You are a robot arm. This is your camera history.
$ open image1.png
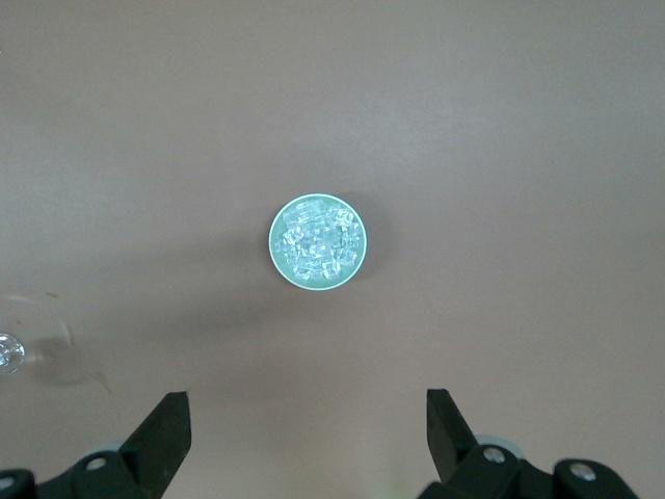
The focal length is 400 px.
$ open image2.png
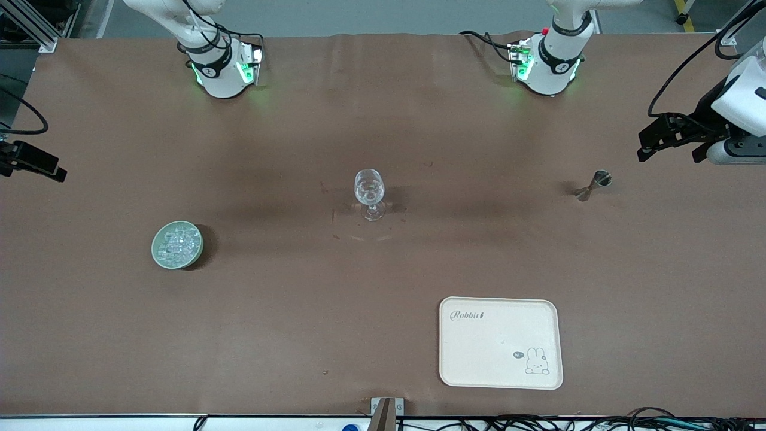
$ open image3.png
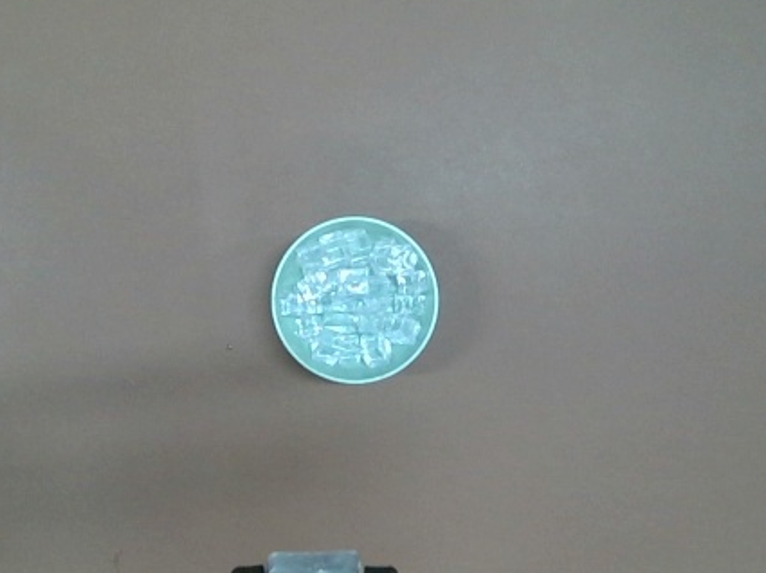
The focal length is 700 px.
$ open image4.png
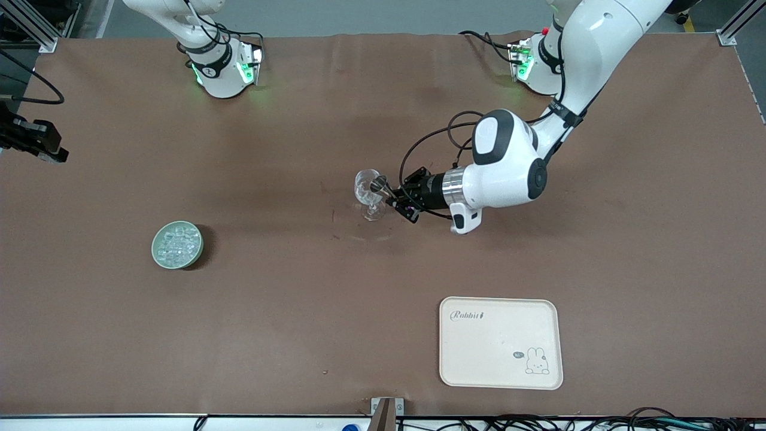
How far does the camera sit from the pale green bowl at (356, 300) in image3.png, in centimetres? The depth is 57.7 cm.
